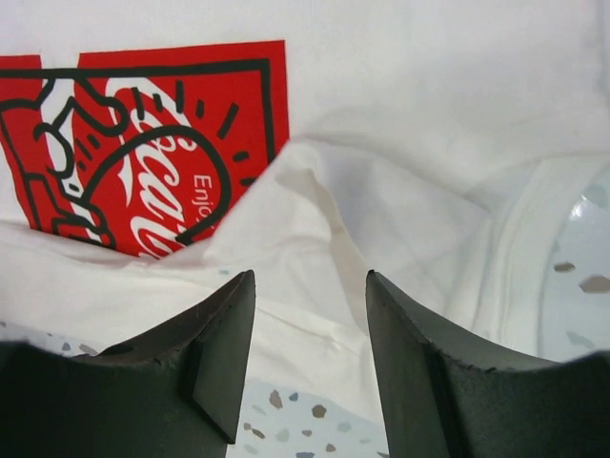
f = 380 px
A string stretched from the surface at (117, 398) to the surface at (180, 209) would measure 9.6 in.
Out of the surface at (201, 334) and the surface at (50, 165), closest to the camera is the surface at (201, 334).
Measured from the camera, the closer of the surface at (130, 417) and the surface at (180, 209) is the surface at (130, 417).
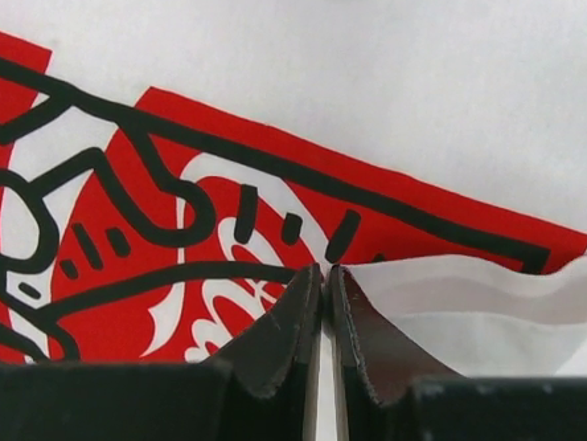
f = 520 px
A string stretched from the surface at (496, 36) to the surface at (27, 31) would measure 5.9 in.
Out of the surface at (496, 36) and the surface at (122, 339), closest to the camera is the surface at (496, 36).
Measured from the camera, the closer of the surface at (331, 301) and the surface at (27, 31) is the surface at (331, 301).
